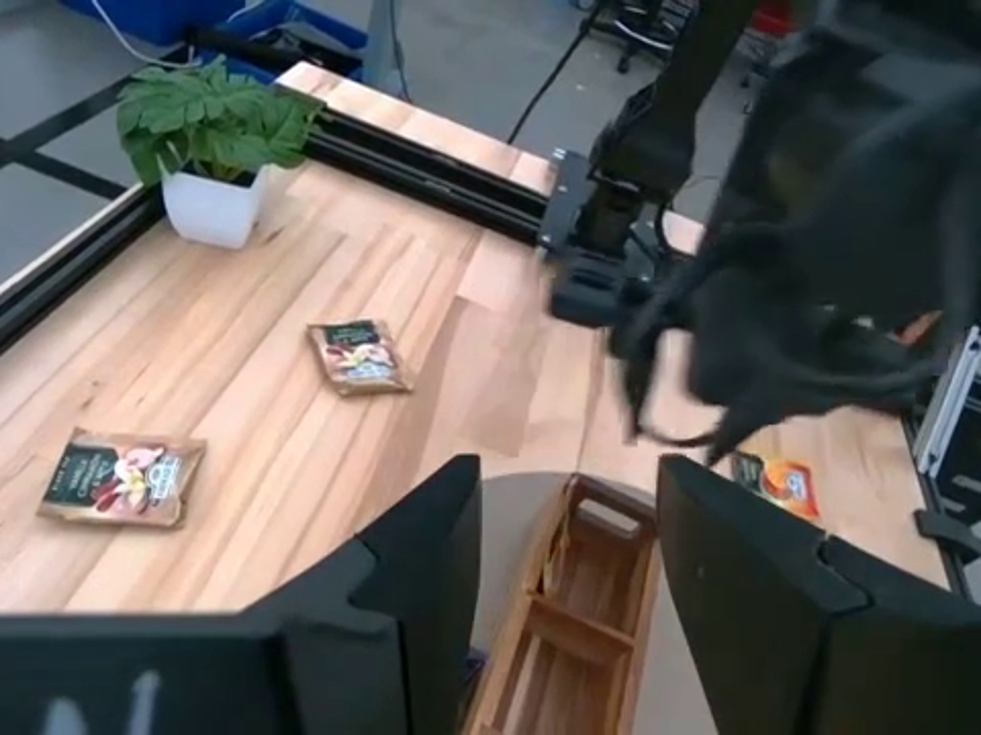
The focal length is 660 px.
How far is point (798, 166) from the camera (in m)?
0.21
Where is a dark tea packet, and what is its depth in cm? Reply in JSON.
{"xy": [123, 478], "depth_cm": 38.6}
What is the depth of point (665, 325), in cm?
31.8
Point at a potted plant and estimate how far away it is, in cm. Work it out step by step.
Location: (209, 125)
Edge pixels: (172, 220), (233, 73)
Apparent size = sqrt((233 - 172)**2 + (220 - 73)**2) = 159 px
Real size ~ 12.2 cm
Distance from the camera = focal length * real size / apparent size = 660 * 12.2 / 159 = 50.6 cm
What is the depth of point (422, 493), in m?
0.09
